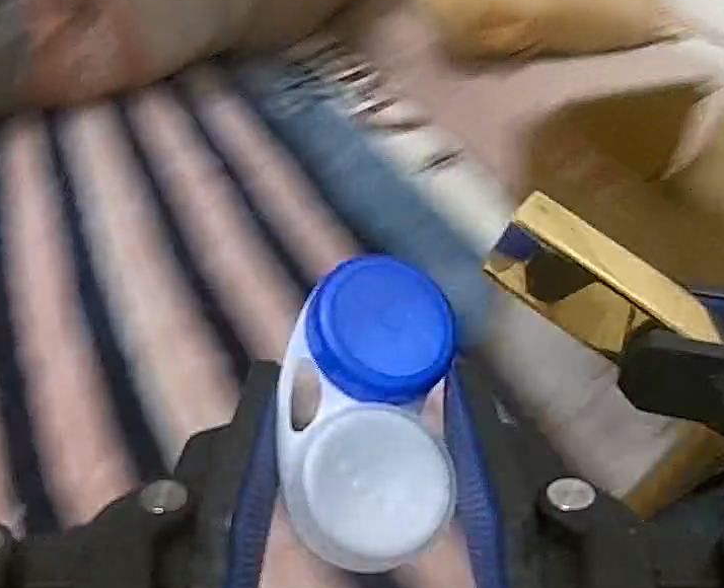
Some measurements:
viewer distance to the point at (218, 376) - 35.2 cm
camera range gap the point at (274, 573) over the point at (642, 351) - 13.9 cm
blue cap in frame - true
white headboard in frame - false
